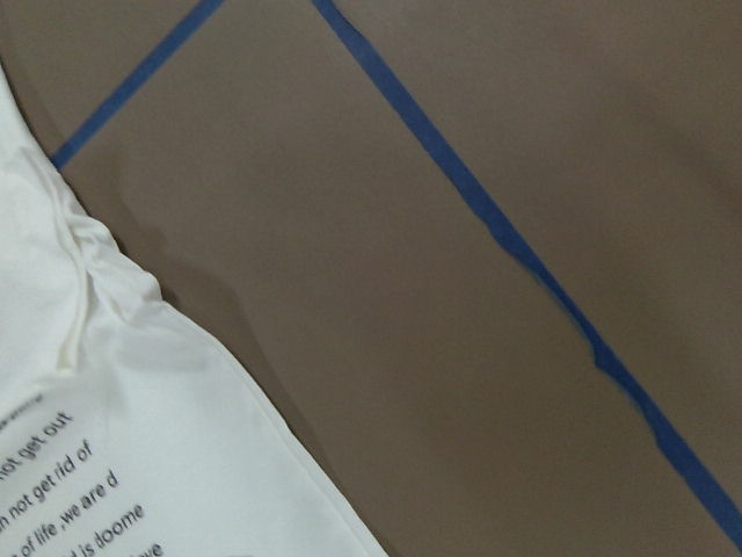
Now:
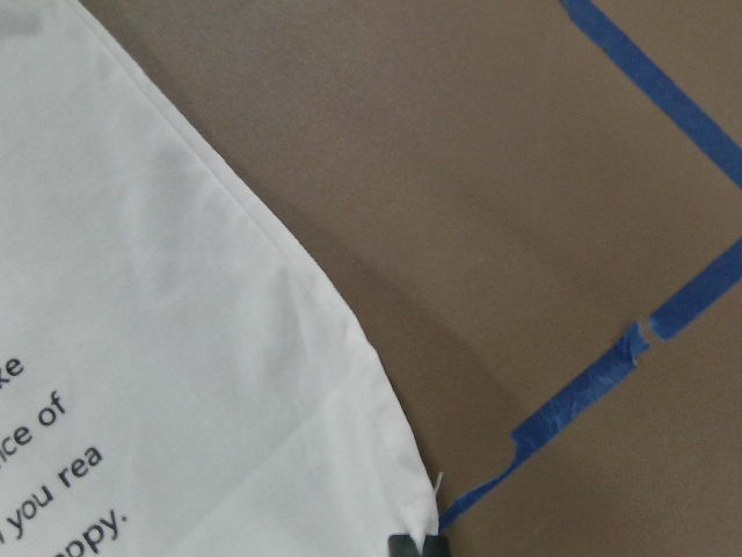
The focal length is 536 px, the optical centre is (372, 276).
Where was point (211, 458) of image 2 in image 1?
out of view
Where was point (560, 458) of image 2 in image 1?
out of view
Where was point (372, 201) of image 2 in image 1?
[460, 541]
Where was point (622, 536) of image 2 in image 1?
out of view
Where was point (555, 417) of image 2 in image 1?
out of view
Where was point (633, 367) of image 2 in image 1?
out of view
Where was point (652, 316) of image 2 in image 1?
out of view
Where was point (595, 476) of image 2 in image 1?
out of view
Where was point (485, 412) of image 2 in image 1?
out of view
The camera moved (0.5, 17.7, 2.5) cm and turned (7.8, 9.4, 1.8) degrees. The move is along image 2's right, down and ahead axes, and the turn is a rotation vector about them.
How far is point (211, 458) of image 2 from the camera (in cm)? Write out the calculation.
Match in image 1: out of view, so can't triangulate
Estimated depth ≈ 19.2 cm
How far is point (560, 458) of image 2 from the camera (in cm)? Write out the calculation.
Match in image 1: out of view, so can't triangulate
Estimated depth ≈ 18.1 cm
